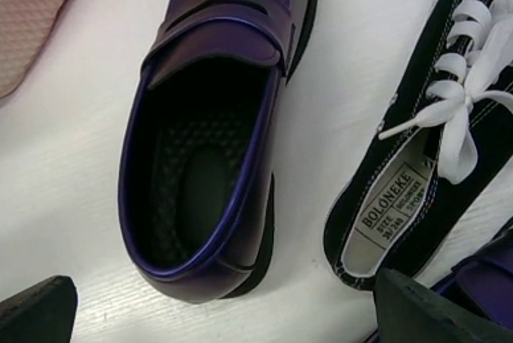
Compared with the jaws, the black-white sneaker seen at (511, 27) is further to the right in the image.
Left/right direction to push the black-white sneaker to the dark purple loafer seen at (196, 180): left.
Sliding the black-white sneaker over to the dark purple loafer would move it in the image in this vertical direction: down.
